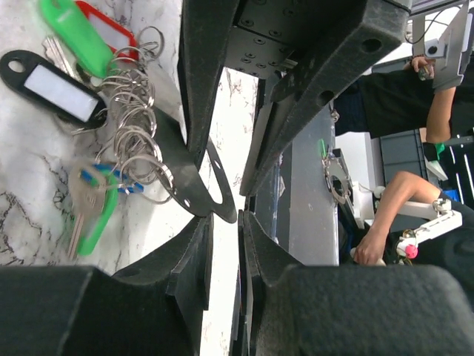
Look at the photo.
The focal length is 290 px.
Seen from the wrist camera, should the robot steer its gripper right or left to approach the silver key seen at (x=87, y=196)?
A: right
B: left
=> B
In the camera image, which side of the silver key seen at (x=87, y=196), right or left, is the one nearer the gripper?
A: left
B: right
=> B
